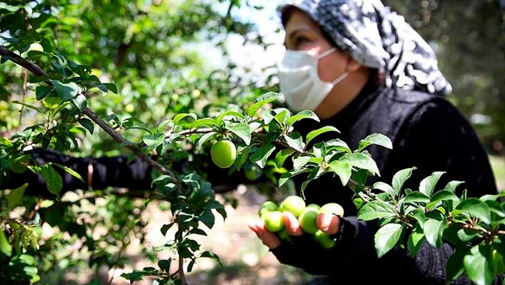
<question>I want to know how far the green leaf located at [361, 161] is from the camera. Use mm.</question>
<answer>1019 millimeters</answer>
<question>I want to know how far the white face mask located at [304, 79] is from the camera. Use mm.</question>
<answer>1640 millimeters</answer>
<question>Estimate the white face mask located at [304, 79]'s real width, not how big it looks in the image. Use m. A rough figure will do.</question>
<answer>0.14 meters</answer>
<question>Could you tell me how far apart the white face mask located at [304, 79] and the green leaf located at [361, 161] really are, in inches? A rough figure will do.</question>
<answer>25 inches</answer>
